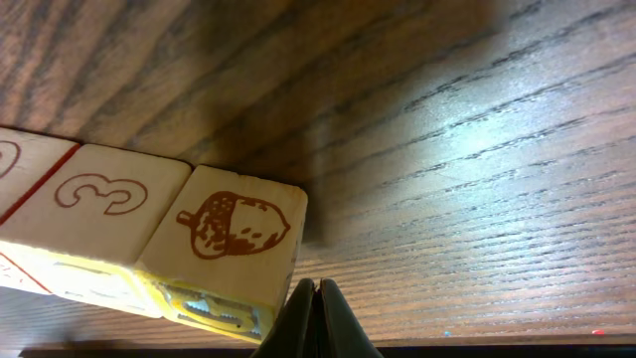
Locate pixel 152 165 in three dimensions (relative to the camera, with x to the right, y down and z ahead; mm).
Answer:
(-42, -3, 82)

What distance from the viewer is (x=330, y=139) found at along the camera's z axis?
0.07 meters

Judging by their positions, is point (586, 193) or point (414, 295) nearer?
point (586, 193)

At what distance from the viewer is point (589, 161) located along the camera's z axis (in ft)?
0.21

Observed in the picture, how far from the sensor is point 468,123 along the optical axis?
0.203ft

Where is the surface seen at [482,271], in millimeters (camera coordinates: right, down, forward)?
(52, 29, 99)

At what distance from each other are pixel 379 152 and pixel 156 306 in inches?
2.54

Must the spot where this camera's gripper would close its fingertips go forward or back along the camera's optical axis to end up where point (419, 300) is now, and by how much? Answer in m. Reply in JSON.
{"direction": "forward", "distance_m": 0.025}

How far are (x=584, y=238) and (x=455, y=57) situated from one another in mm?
63

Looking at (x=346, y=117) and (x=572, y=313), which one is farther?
(x=572, y=313)

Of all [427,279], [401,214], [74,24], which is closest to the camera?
[74,24]

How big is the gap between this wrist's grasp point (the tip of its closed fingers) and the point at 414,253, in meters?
0.03

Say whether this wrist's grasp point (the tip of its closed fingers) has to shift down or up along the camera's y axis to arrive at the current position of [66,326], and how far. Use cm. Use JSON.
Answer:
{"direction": "down", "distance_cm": 8.1}

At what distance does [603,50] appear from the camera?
1.92 inches

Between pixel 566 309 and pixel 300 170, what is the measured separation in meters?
0.10

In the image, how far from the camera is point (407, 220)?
8.6 cm

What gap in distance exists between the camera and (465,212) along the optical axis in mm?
80

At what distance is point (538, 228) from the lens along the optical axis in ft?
0.26

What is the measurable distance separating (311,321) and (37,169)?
77mm

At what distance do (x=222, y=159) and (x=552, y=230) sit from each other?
85 mm

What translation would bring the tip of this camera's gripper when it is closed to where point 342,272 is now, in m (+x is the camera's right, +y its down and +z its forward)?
(0.010, -0.001, 0.019)

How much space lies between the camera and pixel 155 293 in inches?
2.86

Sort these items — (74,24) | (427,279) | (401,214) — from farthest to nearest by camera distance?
(427,279) > (401,214) > (74,24)

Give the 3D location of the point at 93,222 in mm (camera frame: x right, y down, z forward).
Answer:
(-51, 10, 73)

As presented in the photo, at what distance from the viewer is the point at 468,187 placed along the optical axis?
0.07m

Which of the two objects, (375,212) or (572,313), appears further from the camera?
(572,313)
